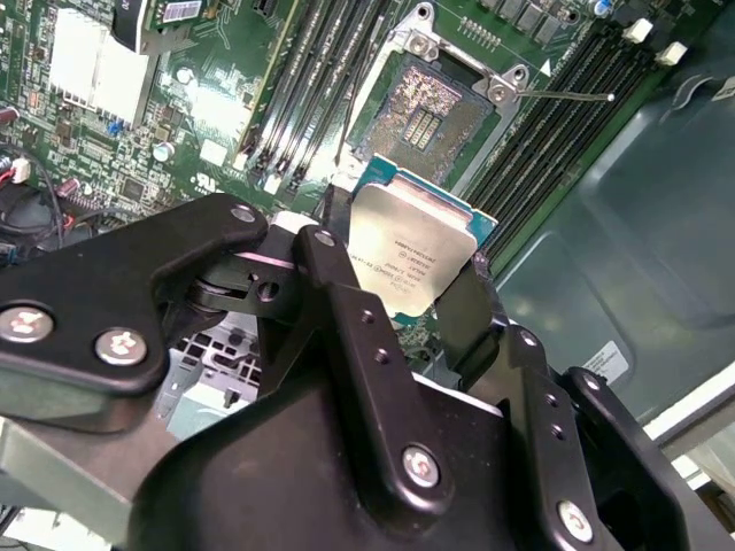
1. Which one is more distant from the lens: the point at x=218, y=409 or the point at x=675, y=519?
The more distant is the point at x=218, y=409.
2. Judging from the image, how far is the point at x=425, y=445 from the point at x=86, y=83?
About 255 millimeters, straight-line.
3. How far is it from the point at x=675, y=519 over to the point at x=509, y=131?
approx 199 millimeters
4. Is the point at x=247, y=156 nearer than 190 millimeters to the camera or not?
no
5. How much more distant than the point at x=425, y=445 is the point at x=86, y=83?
Approximately 163 millimeters.
